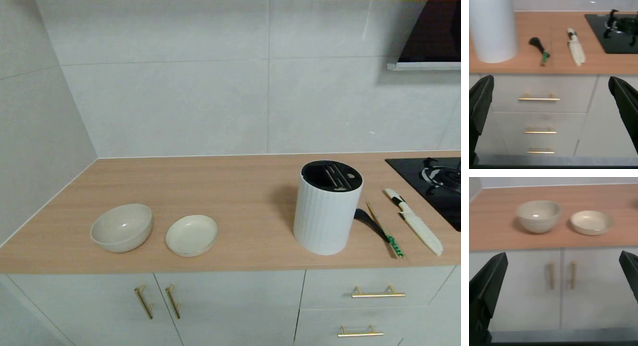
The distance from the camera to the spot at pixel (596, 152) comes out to 34.9 inches.
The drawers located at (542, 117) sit 24.5 inches from the camera.
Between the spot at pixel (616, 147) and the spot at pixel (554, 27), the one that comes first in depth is the spot at pixel (554, 27).
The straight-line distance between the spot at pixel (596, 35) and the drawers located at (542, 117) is 15.4 inches.
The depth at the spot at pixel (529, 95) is 20.9 inches.
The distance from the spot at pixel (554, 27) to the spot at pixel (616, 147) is 27.2 inches.
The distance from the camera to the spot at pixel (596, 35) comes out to 24.4 inches.
